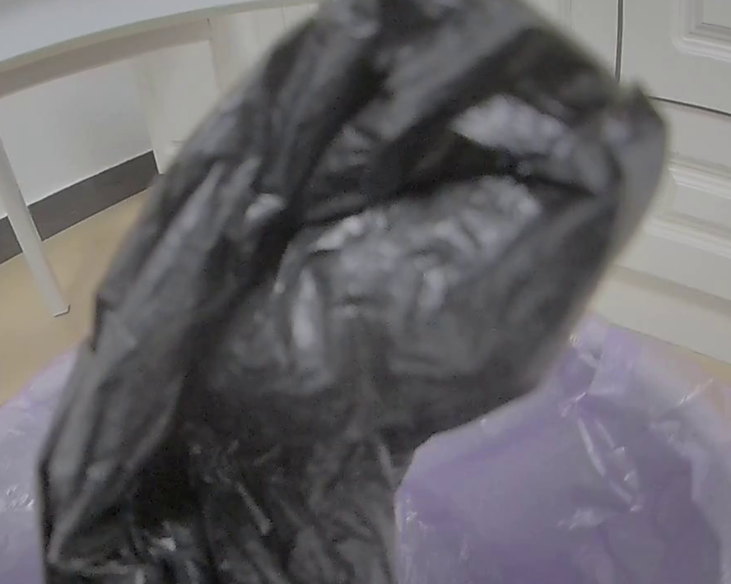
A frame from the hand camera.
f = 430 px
The z-distance from the camera to the spot at <6, 565> is 8 cm.
Of the spot at <66, 244> and the spot at <603, 499>, the camera is closer to the spot at <603, 499>.
Between the spot at <496, 479> and the spot at <14, 38>, the distance is 29 cm.
Weighing the spot at <164, 92> against the spot at <589, 561> for camera distance, the nearer is the spot at <589, 561>.
Between the spot at <164, 92> and the spot at <589, 561>, the distance is 86 cm.
